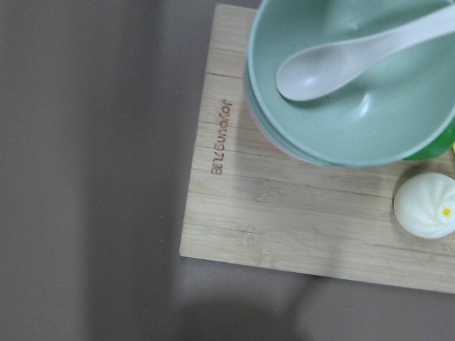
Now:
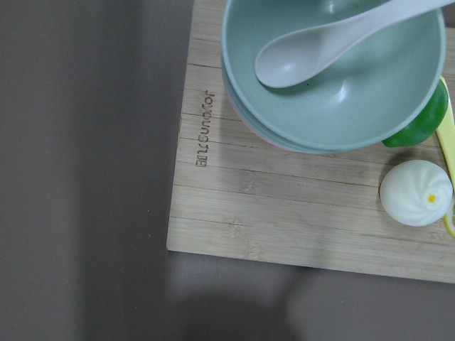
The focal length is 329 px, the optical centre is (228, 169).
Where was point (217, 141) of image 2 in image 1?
[233, 149]
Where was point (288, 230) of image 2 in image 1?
[301, 239]
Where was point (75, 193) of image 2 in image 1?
[89, 197]
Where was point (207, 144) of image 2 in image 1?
[223, 152]
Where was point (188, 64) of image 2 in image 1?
[207, 73]
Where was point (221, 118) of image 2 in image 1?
[238, 127]
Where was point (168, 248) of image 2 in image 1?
[180, 254]
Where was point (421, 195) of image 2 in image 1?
[436, 208]
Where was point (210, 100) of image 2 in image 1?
[227, 109]
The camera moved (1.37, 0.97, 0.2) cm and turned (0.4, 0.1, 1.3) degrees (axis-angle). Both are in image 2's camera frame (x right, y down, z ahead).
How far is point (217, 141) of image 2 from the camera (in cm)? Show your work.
In image 1: (233, 149)
Lens distortion: small
With the camera's turn undone = (233, 149) rotated by (-0.4, -0.1, -1.3) degrees = (232, 151)
Parallax in x = 232 - 217 = 15 px
Pixels from centre = 232 - 228 = 4 px
Depth = (focal length * move right - pixels from centre * move ahead) / parallax = (329 * 1.37 - 4 * 0.2) / 15 = (450.73 - 0.8) / 15 = 449.93 / 15 = 30.0 cm
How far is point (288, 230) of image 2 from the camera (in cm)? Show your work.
In image 1: (301, 239)
Lens distortion: small
With the camera's turn undone = (301, 239) rotated by (-0.4, -0.1, -1.3) degrees = (302, 240)
Parallax in x = 302 - 288 = 14 px
Pixels from centre = 302 - 228 = 74 px
Depth = (focal length * move right - pixels from centre * move ahead) / parallax = (329 * 1.37 - 74 * 0.2) / 14 = (450.73 - 14.8) / 14 = 435.93 / 14 = 31.1 cm
